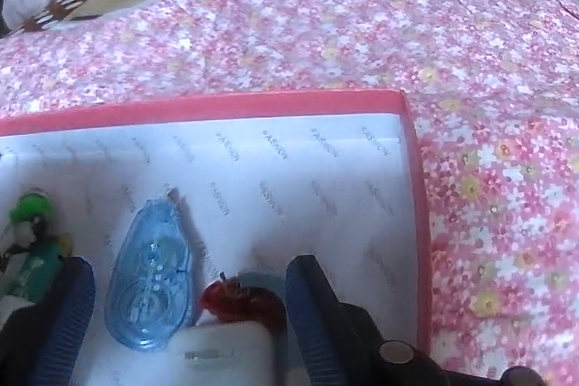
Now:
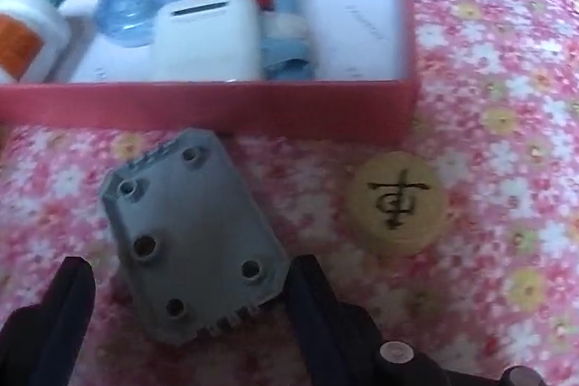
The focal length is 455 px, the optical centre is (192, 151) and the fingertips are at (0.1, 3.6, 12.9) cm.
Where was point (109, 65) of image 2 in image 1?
[125, 375]
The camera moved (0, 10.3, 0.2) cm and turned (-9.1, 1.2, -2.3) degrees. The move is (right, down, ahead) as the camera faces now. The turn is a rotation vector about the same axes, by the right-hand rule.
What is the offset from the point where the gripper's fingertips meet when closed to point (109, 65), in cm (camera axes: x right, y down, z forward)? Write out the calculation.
In image 1: (125, 375)
Lens distortion: too large to triangulate
Depth by eye ≈ 19.3 cm
Right of the camera = (x − centre x) × depth / focal length = (109 − 192) × 19.3 / 455 = -3.5 cm
Down from the camera = (y − centre y) × depth / focal length = (65 − 151) × 19.3 / 455 = -3.6 cm
Offset = (right, down, depth) − fingertips = (-3.5, -3.6, 19.3) − (0.1, 3.6, 12.9) = (-3.6, -7.2, 6.4) cm
Would the fingertips close on that exact spot? no
